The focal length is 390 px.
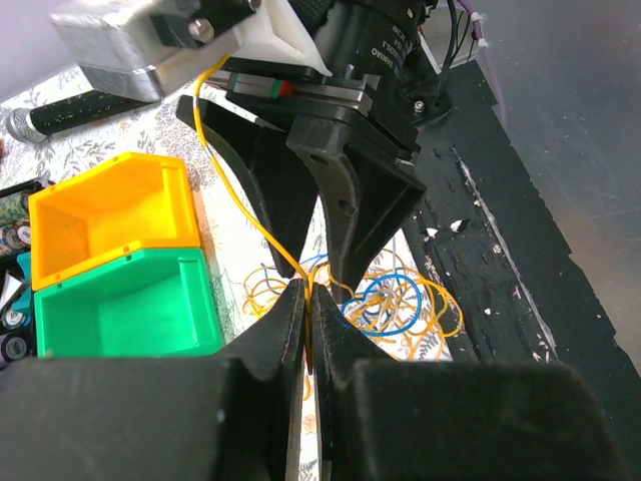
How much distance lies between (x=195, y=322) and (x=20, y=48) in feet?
1.807

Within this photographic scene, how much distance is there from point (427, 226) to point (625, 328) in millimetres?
200

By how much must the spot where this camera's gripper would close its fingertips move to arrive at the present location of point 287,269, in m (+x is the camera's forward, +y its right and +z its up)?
(0.092, -0.014, 0.003)

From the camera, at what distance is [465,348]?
15.43 inches

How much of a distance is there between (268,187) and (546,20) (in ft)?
1.436

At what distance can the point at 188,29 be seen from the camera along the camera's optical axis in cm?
10.0

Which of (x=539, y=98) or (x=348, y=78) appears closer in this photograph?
(x=348, y=78)

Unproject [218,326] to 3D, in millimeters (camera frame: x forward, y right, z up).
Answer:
(418, -100, -87)

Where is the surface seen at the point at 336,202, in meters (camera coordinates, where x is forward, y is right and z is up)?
(0.172, 0.010, 0.018)

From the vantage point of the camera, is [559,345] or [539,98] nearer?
[559,345]

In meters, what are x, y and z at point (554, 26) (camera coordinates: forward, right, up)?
(0.439, 0.274, 0.246)

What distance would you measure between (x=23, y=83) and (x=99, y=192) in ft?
1.177

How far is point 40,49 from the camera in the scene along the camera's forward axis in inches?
24.37

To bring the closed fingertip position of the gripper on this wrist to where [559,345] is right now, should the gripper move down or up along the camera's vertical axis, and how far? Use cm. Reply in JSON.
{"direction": "down", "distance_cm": 7.6}

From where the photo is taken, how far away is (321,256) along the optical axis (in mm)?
438

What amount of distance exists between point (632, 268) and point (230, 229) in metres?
0.415

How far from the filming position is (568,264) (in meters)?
0.376

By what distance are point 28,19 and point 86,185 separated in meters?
0.324

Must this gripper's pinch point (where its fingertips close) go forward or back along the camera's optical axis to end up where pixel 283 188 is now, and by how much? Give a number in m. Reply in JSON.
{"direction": "forward", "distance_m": 0.066}

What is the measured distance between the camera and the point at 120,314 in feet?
1.571

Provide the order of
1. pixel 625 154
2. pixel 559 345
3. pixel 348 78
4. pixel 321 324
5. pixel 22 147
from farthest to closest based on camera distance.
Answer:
1. pixel 22 147
2. pixel 625 154
3. pixel 559 345
4. pixel 348 78
5. pixel 321 324

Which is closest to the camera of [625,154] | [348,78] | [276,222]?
[348,78]

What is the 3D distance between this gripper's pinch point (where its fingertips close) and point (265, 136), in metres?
0.085

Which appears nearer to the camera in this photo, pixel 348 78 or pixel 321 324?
pixel 321 324

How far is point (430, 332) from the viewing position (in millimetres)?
391

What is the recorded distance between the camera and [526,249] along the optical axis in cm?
38.8

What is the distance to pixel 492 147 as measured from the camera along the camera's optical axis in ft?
1.381
